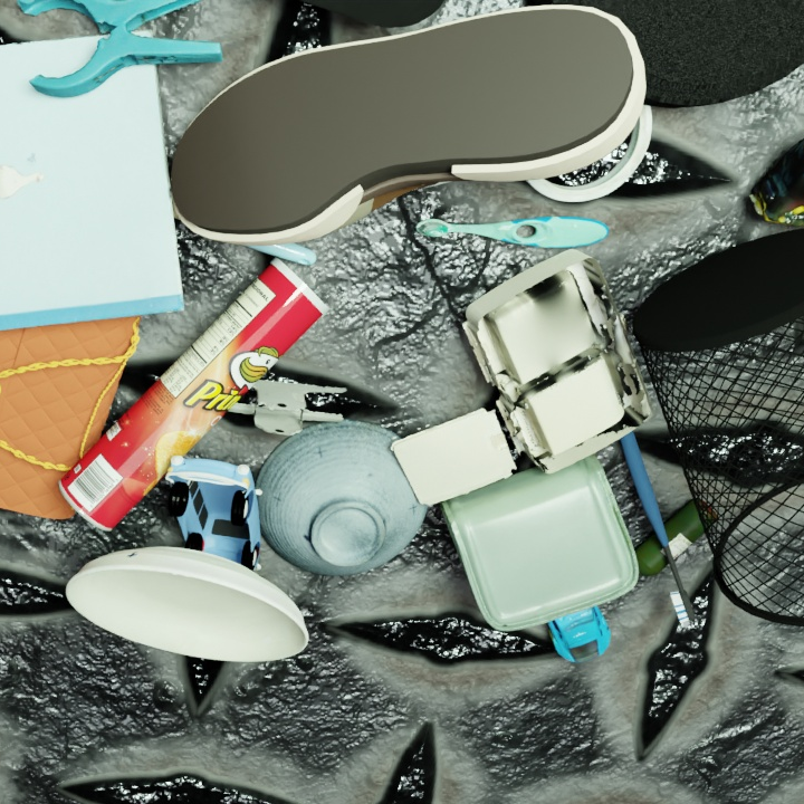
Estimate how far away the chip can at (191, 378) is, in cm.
70.2
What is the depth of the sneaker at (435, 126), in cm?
64.5
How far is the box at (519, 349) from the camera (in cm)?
73.2
